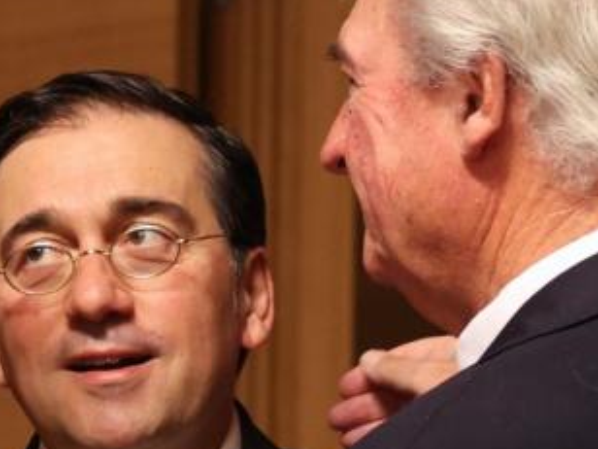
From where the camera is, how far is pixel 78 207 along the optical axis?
2439 millimetres

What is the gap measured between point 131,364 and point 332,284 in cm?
107

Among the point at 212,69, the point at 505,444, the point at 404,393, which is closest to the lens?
the point at 505,444

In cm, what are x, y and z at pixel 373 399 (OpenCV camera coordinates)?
(7, 15, 231)

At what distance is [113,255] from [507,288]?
25.5 inches

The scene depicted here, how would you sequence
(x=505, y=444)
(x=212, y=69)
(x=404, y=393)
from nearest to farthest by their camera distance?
(x=505, y=444)
(x=404, y=393)
(x=212, y=69)

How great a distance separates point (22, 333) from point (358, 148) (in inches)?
22.1

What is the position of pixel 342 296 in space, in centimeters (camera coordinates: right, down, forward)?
(6, 9, 343)

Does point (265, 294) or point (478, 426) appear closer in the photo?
point (478, 426)

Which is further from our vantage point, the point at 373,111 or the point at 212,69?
the point at 212,69

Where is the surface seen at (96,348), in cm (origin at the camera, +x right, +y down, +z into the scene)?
(-18, 11, 236)

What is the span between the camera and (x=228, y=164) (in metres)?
2.53

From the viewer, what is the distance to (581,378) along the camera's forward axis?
1745mm

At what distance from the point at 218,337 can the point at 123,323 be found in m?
0.10

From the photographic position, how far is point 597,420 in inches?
67.8

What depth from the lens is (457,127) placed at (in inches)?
74.1

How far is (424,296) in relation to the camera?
1958mm

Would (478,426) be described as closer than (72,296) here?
Yes

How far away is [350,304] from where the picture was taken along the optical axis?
11.3ft

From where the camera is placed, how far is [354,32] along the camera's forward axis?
1963 millimetres

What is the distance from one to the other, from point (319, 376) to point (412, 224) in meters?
1.53

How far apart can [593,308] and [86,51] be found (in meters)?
1.72

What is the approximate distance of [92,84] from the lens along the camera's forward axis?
2524mm
